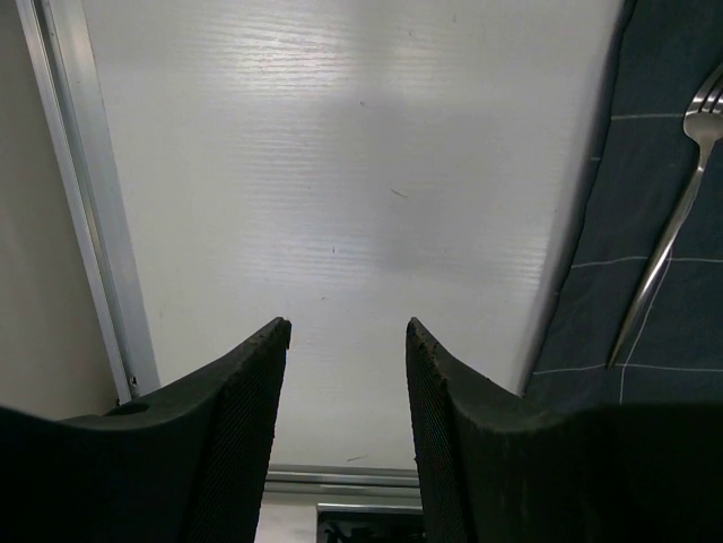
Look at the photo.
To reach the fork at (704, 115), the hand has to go right.
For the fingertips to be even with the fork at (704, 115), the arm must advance 14 centimeters.
